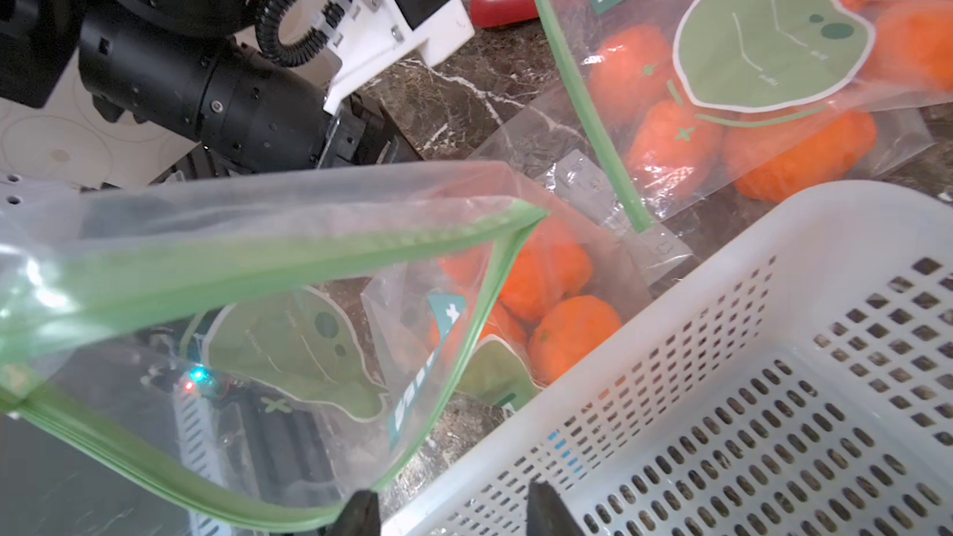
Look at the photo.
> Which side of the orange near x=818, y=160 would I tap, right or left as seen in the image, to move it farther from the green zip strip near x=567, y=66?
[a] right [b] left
b
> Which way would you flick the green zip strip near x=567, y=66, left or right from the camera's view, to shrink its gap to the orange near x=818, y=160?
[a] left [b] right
b
